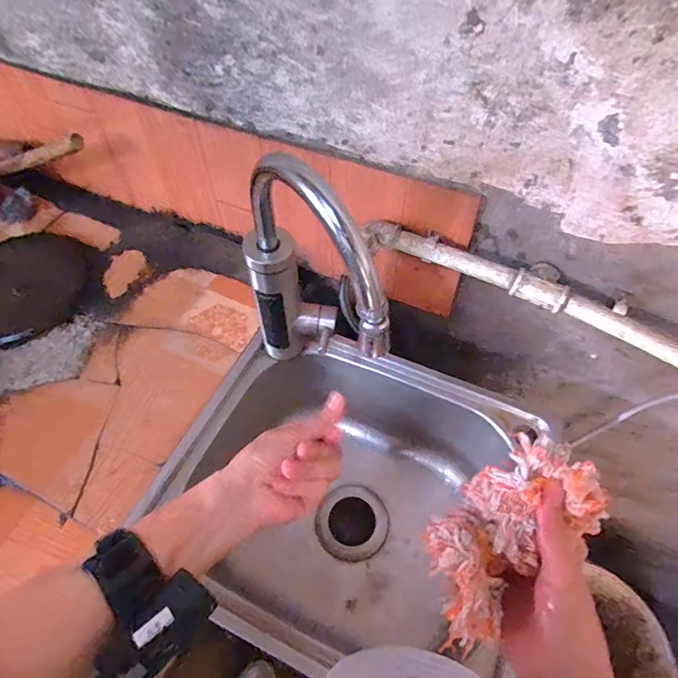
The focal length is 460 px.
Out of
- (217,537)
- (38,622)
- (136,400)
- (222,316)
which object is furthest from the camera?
(222,316)

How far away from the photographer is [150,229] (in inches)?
28.09

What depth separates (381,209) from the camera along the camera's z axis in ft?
1.82

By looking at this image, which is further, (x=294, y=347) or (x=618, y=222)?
(x=294, y=347)

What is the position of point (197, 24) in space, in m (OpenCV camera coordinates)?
(-0.140, -0.312, 0.460)

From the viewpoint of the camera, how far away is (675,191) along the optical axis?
1.324 ft

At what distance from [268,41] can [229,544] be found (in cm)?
45.6

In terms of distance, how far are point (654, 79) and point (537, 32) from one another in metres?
0.10

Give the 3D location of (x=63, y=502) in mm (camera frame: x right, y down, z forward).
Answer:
(-313, 186, 528)

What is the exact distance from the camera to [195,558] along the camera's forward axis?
33.0cm

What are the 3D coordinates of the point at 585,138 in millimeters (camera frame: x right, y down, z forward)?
(214, -175, 404)

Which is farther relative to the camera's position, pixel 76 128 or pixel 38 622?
pixel 76 128

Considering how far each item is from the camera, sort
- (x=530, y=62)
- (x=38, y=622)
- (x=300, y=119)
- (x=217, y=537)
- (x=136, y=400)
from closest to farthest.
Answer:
(x=38, y=622) → (x=217, y=537) → (x=530, y=62) → (x=300, y=119) → (x=136, y=400)

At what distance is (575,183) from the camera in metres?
0.44

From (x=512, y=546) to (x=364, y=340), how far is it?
182mm

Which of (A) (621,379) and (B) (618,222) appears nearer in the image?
(B) (618,222)

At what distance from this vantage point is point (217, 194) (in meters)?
0.66

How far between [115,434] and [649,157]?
629mm

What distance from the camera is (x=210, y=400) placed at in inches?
23.40

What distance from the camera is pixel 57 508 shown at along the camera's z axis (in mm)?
526

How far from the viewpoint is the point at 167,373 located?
61.2cm

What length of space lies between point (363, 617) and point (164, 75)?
2.327 ft

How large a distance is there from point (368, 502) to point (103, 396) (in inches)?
15.53
